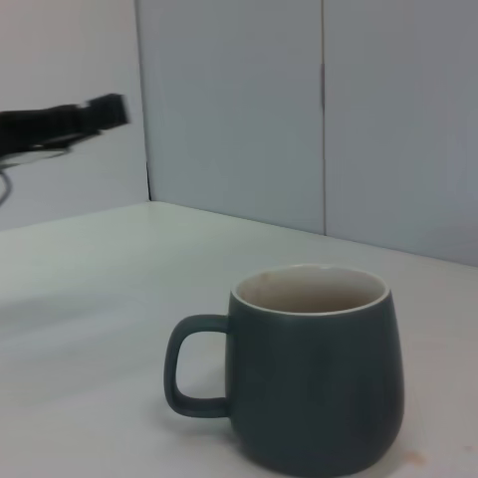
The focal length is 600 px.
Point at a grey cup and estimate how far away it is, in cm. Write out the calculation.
Location: (317, 374)
Endpoints: (164, 371), (402, 371)
Apparent size = 402 - 164 = 238 px
Actual size ≈ 12.3 cm
Depth = focal length * actual size / apparent size = 600 * 12.3 / 238 = 31.0 cm
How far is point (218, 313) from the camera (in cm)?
53.3
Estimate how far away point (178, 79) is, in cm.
93.6
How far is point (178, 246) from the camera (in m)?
0.766
